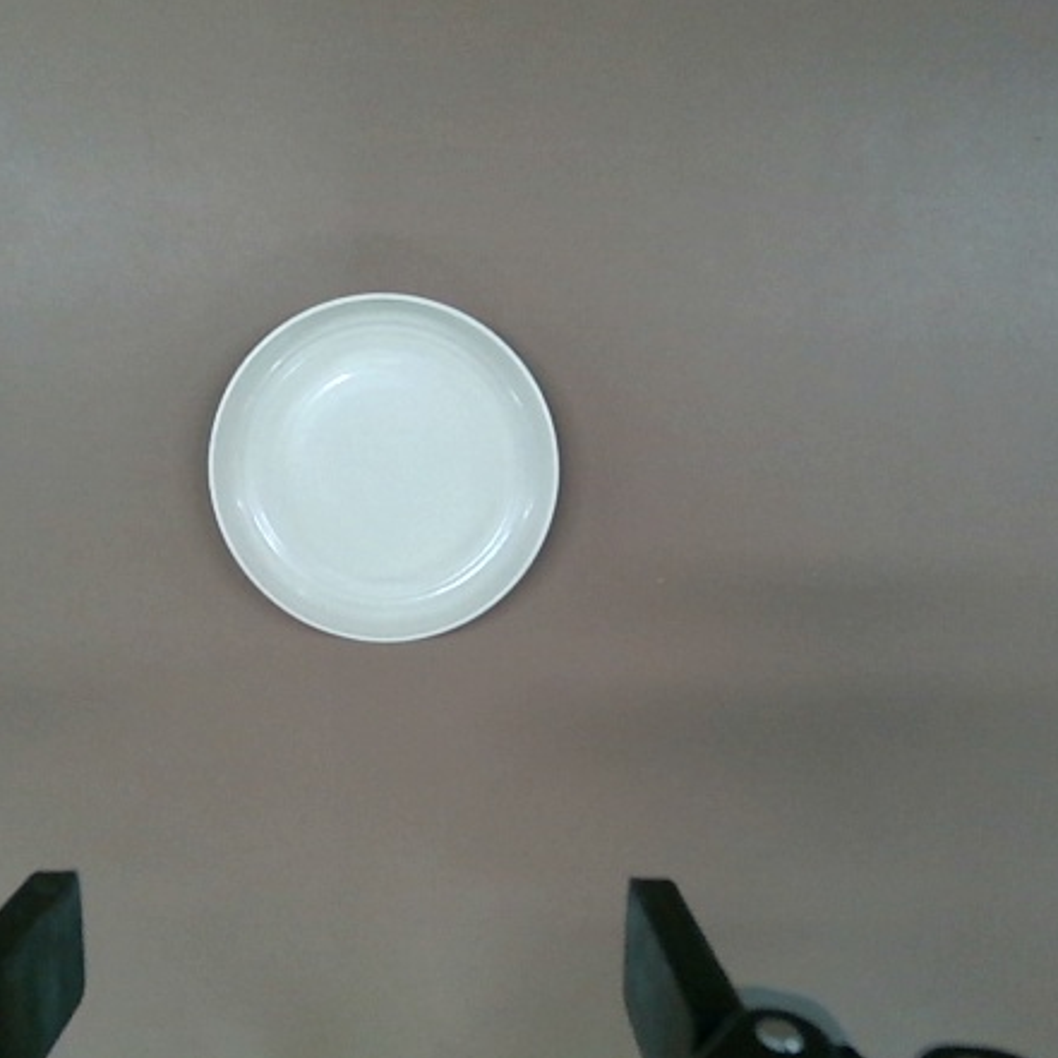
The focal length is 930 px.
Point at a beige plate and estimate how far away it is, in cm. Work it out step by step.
Pixel: (385, 469)
Opposite edges: (207, 467), (560, 467)
Span in pixels = 560 - 207 = 353 px
True span ≈ 20.1 cm
Depth = focal length · true span / span in pixels = 930 · 20.1 / 353 = 53.0 cm
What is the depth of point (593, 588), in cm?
56.5
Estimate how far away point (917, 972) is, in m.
0.61
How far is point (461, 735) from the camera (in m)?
0.59
